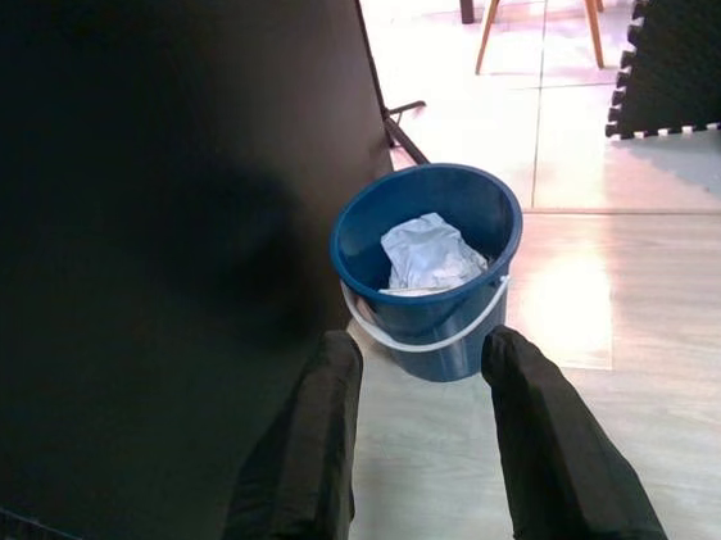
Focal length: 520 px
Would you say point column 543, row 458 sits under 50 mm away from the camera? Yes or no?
No
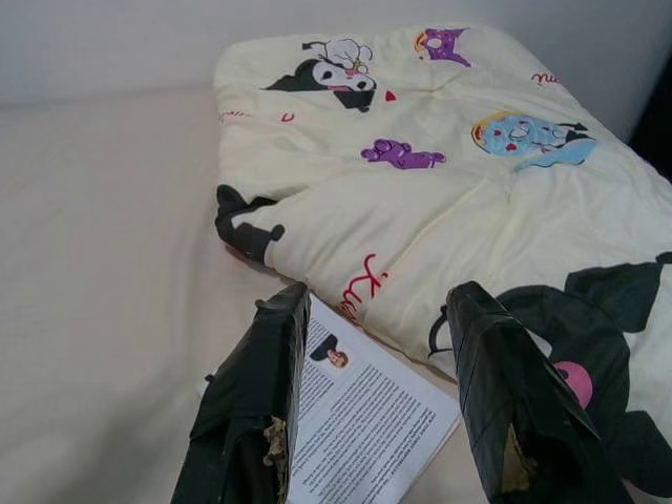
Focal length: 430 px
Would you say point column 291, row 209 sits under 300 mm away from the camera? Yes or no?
No
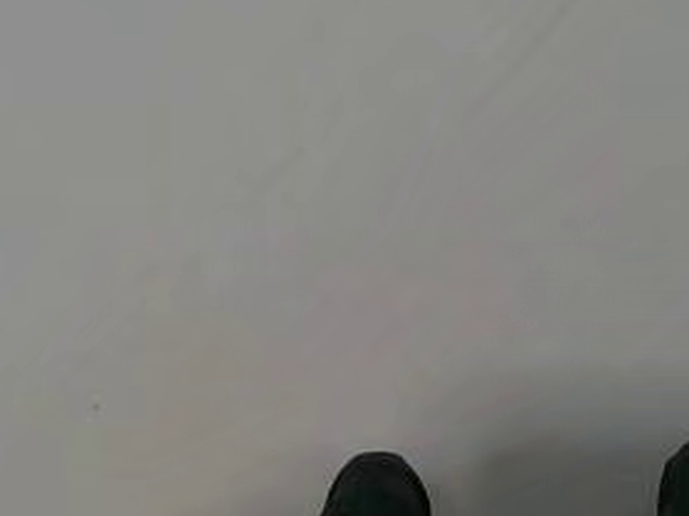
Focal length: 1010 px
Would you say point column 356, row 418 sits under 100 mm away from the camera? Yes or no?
No
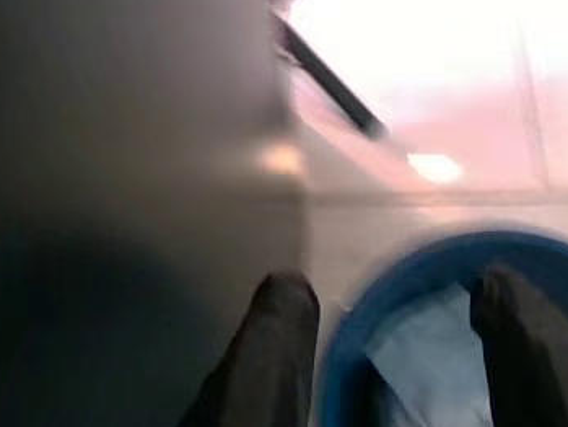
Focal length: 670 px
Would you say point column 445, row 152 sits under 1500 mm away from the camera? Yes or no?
Yes
